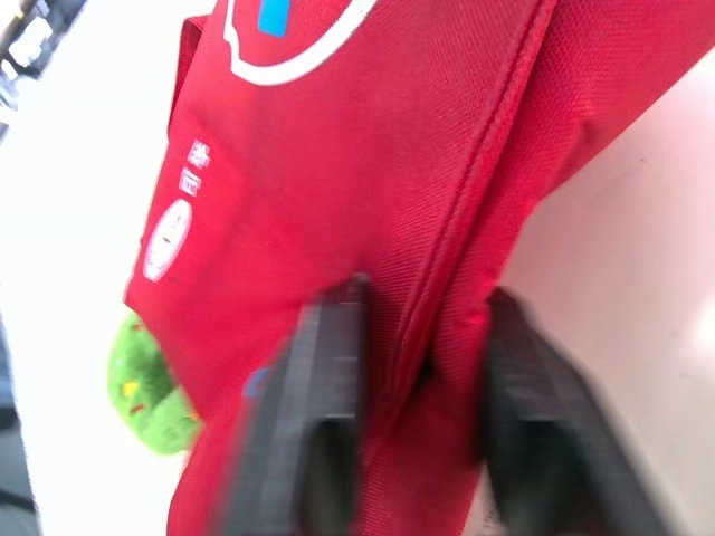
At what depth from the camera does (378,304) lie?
3.12 inches

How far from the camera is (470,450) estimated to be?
0.07 meters

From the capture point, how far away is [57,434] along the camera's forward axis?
9.66 inches

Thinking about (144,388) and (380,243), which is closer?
(380,243)

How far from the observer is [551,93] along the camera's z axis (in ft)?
0.21

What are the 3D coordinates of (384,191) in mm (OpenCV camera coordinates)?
(5, -15, 85)

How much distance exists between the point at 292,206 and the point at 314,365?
62 millimetres

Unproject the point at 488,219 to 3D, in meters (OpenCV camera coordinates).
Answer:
(0.021, -0.008, 0.068)

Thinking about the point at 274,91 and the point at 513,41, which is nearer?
the point at 513,41

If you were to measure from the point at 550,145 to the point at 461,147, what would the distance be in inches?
0.52

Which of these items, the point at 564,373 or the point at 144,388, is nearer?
the point at 564,373

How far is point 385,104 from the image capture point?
8.7 centimetres

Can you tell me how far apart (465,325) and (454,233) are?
1.4cm

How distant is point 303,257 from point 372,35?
0.05 m

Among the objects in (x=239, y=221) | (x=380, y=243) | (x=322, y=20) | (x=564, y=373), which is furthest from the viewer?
(x=239, y=221)

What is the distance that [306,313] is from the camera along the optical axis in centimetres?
7.8

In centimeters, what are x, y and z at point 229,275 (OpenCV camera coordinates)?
(-4.0, 0.2, 13.6)

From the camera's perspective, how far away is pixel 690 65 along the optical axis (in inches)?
2.78

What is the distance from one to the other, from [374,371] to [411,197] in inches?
1.23

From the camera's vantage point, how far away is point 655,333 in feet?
0.30

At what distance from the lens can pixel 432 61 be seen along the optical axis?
0.07 metres

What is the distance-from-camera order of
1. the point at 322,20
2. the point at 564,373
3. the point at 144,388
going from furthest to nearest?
the point at 144,388
the point at 322,20
the point at 564,373
